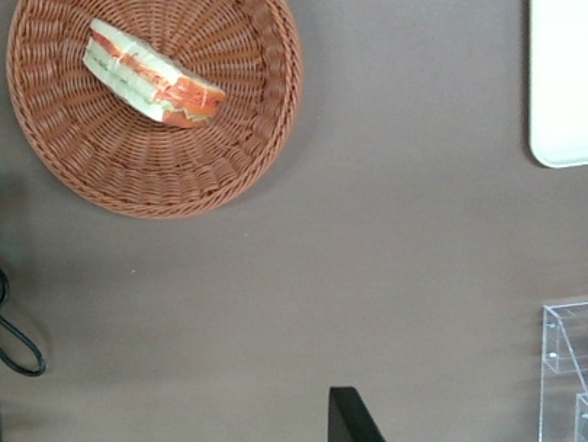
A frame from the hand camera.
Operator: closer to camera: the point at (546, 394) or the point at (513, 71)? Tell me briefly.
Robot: The point at (513, 71) is in front.
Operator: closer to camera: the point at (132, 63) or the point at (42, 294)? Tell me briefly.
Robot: The point at (132, 63) is in front.
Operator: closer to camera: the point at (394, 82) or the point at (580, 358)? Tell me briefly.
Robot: The point at (394, 82) is in front.
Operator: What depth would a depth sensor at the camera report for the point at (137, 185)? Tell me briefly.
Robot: 59.9 centimeters from the camera.
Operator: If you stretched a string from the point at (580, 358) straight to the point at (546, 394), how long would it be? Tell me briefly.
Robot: About 6.3 centimeters, straight-line.
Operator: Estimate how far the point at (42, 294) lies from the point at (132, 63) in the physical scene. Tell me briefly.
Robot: Just about 32.5 centimeters.
